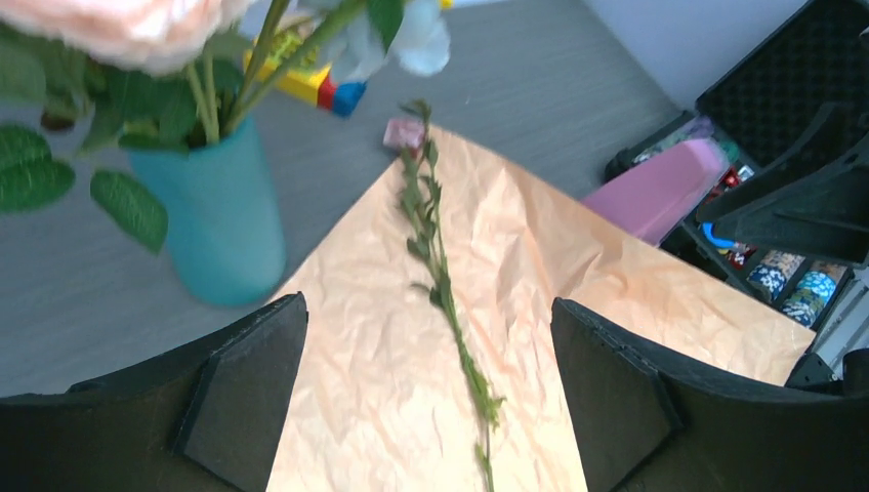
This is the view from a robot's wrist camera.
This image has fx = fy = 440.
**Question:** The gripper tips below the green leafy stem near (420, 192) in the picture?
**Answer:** Yes.

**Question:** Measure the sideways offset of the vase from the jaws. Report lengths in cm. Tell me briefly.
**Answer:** About 13.2 centimeters to the left.

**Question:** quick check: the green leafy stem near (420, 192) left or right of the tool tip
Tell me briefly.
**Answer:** Easy: left.

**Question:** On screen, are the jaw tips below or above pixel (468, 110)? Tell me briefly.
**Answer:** In the frame, the jaw tips are below pixel (468, 110).

